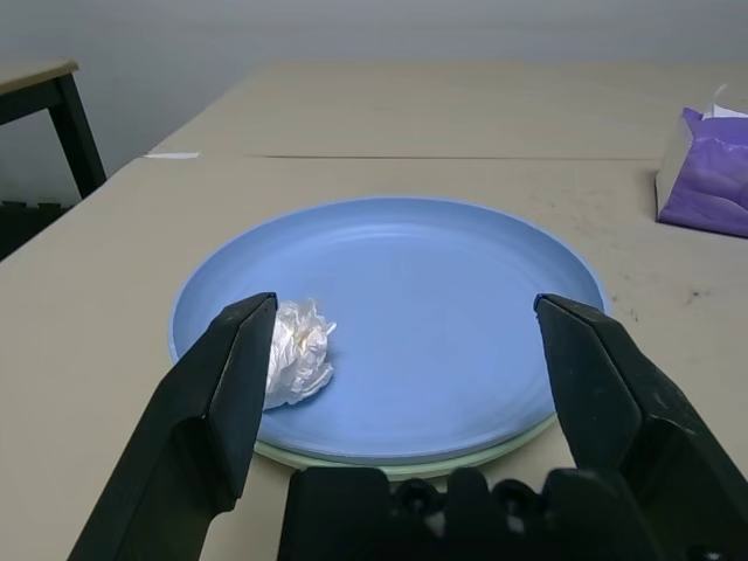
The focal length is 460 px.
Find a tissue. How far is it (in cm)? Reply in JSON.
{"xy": [295, 352], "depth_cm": 16.9}
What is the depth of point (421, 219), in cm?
28.3
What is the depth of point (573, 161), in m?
0.435
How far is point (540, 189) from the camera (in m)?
0.381
